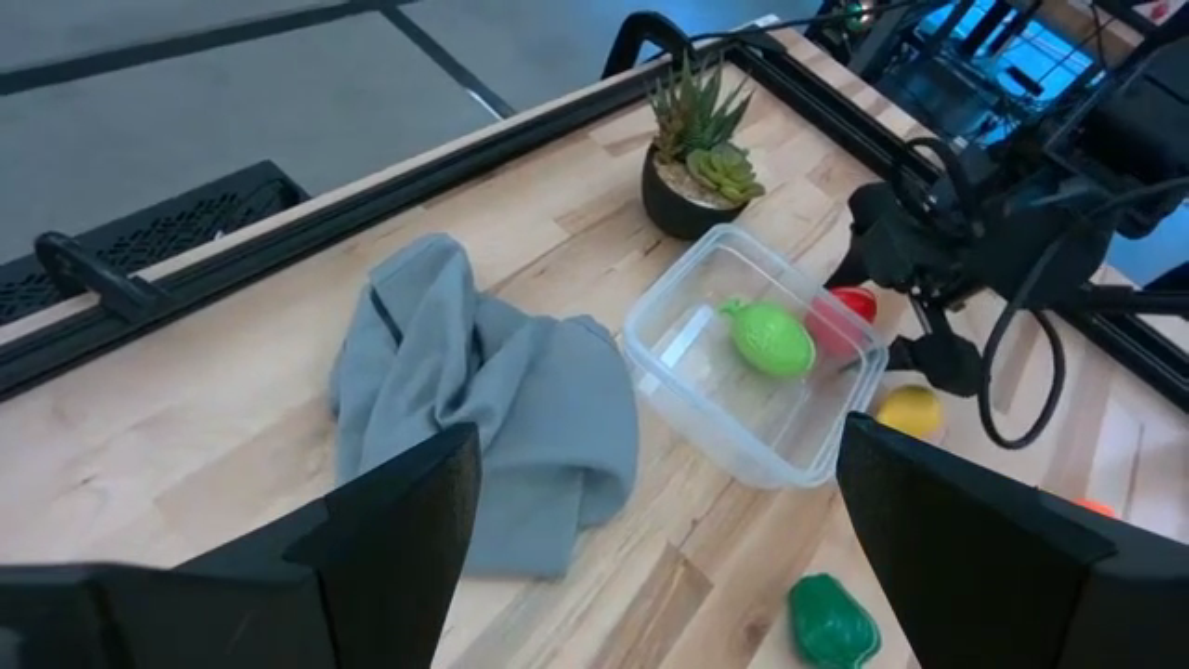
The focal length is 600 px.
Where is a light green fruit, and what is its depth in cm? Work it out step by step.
Pixel: (773, 342)
Edges: (745, 359), (790, 314)
Size in pixels = sqrt((790 - 745)^2 + (359 - 314)^2) = 64 px
True size: about 5.0 cm
Depth = focal length * true size / size in pixels = 600 * 5.0 / 64 = 46.9 cm
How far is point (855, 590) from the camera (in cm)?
42.0
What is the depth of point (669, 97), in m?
0.520
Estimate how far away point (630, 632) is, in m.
0.359
